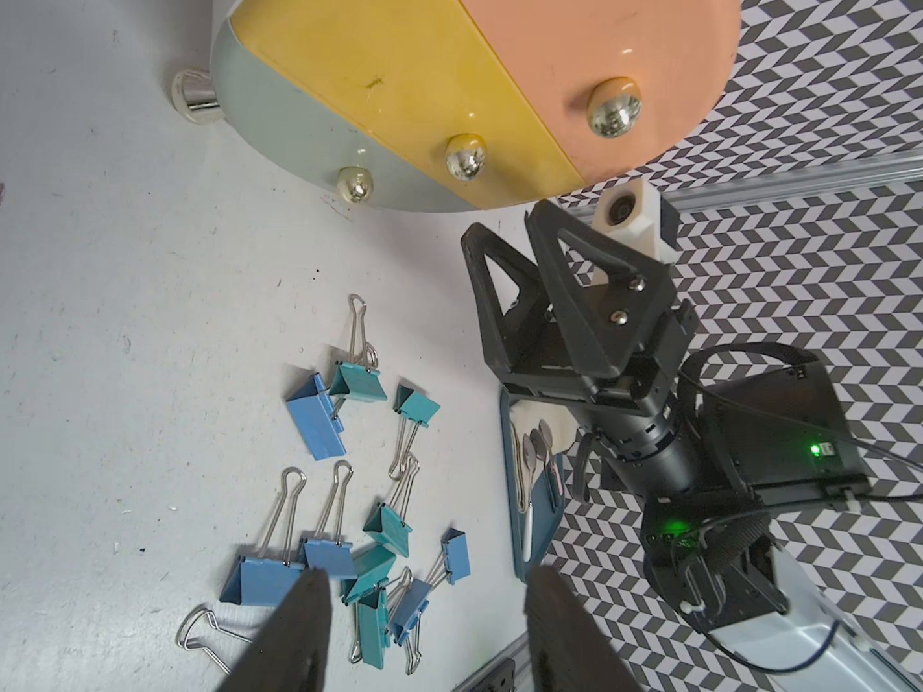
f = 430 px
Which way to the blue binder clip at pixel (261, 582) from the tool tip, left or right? left
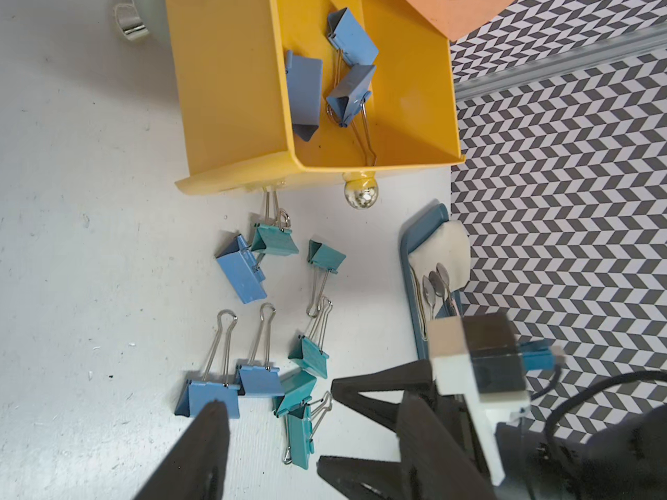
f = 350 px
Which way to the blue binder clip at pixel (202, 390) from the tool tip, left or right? left
